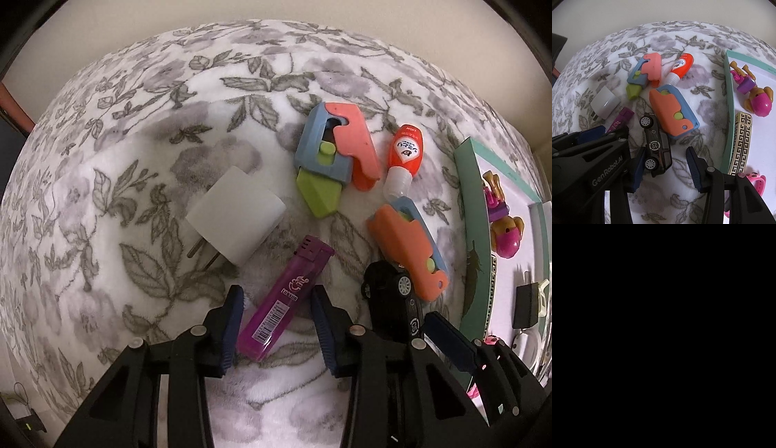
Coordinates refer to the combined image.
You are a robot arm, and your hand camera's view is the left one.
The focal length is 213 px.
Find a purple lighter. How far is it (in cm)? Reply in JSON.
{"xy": [286, 299], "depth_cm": 11.5}
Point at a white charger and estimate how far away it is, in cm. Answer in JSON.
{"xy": [238, 220], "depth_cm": 10.9}
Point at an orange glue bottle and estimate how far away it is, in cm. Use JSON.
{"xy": [406, 155], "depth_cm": 12.7}
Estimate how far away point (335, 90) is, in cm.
16.2
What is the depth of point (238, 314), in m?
0.10
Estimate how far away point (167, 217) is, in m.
0.14
